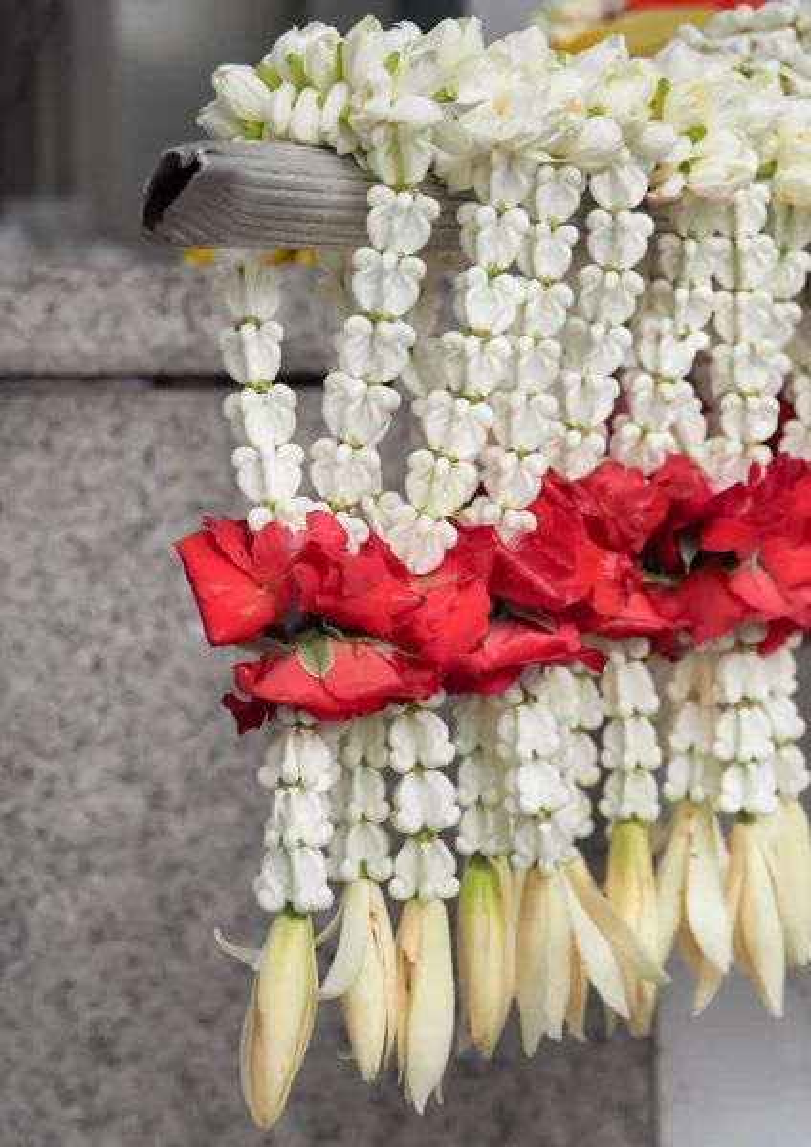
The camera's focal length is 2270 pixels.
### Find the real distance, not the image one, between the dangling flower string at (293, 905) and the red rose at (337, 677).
5.0 centimeters

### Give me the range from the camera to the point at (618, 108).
48.1 centimeters

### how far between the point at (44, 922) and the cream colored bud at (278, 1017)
16.5 centimeters

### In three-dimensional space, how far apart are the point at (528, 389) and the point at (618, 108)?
6.3 centimeters

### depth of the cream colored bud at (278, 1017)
46.6 centimeters

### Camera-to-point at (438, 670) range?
46.8 centimeters

